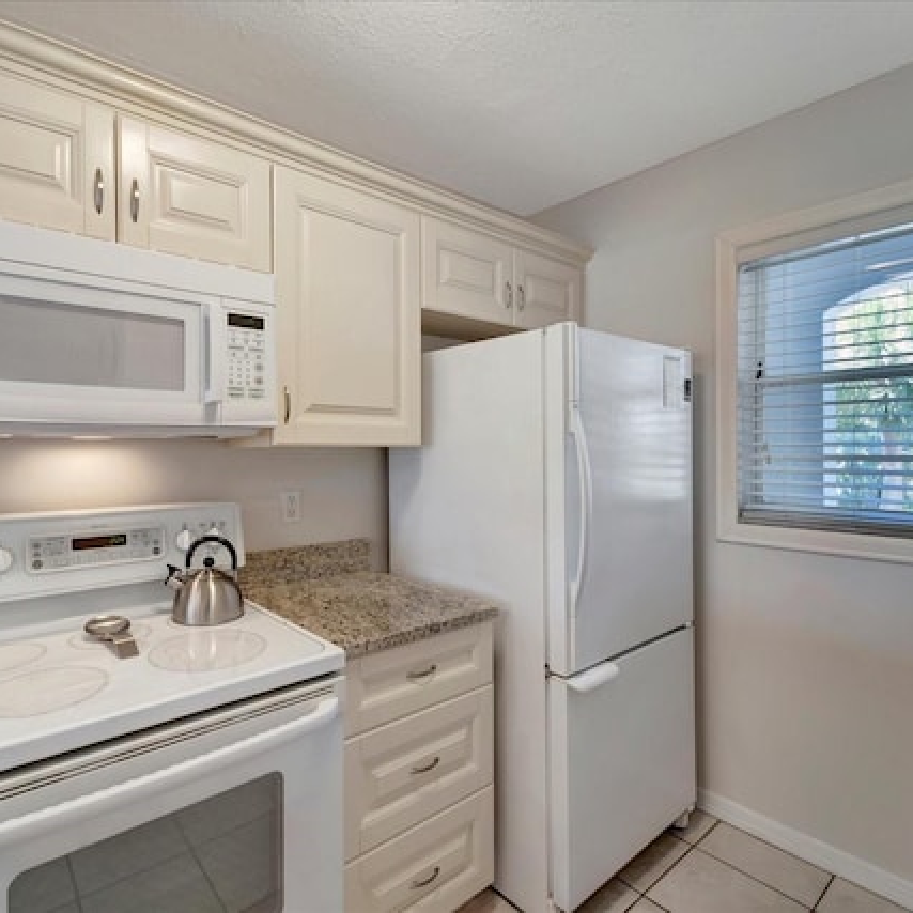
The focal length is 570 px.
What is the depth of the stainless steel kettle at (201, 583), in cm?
144.5
